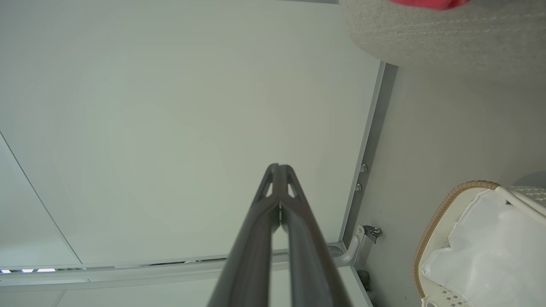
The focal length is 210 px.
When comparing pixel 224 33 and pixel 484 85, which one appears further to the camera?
pixel 224 33

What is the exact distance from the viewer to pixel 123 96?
1.939 feet

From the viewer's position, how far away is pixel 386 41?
25.9cm

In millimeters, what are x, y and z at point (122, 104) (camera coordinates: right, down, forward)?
(-438, -142, 600)

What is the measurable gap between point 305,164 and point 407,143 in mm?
332

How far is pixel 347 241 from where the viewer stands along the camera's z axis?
1.03m

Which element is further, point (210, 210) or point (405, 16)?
point (210, 210)

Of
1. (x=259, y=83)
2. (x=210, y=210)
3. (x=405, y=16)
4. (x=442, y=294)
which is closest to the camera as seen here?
(x=405, y=16)

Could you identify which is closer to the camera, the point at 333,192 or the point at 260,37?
the point at 260,37

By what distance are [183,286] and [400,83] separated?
3.609 feet

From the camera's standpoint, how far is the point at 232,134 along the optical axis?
2.261 feet

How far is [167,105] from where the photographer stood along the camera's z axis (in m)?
0.62

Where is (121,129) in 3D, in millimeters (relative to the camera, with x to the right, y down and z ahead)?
(-463, -71, 631)

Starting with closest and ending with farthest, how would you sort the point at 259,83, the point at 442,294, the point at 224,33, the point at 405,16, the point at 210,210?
1. the point at 405,16
2. the point at 442,294
3. the point at 224,33
4. the point at 259,83
5. the point at 210,210

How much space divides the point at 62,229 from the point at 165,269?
1.388 feet

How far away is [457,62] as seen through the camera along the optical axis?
192 mm

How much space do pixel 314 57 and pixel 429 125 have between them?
0.37 meters

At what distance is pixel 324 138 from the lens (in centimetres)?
73.9

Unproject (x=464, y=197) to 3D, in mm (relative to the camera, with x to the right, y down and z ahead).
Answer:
(326, 75, 345)

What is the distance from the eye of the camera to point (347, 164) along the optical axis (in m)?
0.80

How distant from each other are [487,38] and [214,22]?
56.8cm

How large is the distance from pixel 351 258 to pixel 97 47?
3.612 ft

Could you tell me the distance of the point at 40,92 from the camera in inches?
21.71
